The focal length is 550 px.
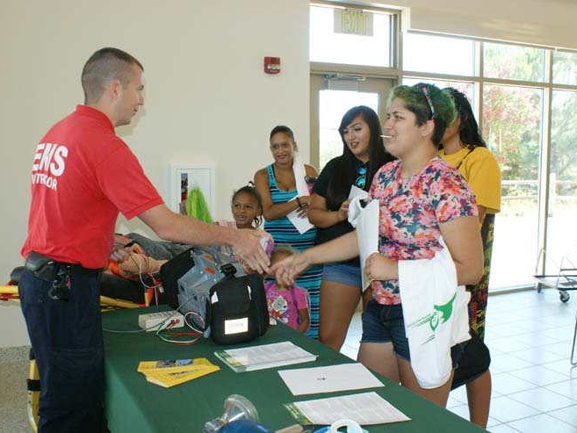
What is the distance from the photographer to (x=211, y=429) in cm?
122

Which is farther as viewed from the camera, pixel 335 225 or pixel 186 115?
pixel 186 115

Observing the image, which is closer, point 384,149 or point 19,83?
point 384,149

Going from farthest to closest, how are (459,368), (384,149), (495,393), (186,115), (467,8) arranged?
(467,8) → (186,115) → (495,393) → (384,149) → (459,368)

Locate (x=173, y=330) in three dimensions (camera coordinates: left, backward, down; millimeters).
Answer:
(488, -2340, 484)

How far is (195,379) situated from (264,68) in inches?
148

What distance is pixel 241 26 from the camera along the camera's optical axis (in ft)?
16.1

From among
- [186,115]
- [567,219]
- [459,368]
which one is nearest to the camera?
[459,368]

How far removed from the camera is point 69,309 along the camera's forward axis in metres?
1.94

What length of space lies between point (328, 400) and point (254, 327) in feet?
2.02

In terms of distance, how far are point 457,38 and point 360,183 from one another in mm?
4006

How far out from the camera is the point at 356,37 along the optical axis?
5784 mm

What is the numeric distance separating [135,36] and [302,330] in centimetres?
290

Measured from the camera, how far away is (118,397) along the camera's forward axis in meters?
1.81

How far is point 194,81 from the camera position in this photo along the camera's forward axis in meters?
4.77

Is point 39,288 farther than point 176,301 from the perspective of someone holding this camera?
No

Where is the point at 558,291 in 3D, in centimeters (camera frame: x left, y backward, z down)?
(-328, -672, 91)

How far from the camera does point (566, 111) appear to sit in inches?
287

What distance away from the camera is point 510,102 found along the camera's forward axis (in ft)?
22.3

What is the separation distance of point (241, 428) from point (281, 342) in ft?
3.53

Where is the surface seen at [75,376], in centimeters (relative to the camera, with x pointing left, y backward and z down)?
(75, -193, 56)

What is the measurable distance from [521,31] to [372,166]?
180 inches

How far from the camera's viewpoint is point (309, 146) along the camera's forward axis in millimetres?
5509
